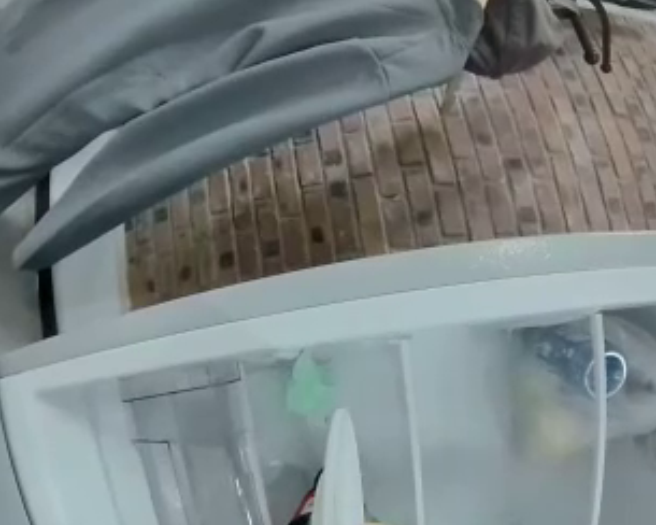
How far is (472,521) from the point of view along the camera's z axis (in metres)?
0.456

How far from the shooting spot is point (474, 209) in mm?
732

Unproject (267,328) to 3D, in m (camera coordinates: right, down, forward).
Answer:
(-0.032, 0.034, 0.170)

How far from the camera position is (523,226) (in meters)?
0.705

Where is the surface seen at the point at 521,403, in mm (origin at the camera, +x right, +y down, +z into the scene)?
(335, 219, 467)

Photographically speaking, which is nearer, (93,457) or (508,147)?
(93,457)

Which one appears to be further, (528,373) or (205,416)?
(528,373)

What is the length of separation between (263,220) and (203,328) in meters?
0.659

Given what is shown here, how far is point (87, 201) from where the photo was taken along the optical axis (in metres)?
0.345

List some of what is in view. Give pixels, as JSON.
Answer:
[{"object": "plate", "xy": [338, 472]}]

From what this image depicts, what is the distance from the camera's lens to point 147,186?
0.340 metres

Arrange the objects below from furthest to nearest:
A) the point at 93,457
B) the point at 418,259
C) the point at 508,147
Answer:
the point at 508,147
the point at 93,457
the point at 418,259

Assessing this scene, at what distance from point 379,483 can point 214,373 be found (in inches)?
16.96

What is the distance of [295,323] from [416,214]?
2.094 feet

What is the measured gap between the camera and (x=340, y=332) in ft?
0.542

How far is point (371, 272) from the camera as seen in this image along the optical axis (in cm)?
16.8

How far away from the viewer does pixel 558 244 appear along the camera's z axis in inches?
6.15

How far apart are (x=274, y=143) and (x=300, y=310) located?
23.4 cm
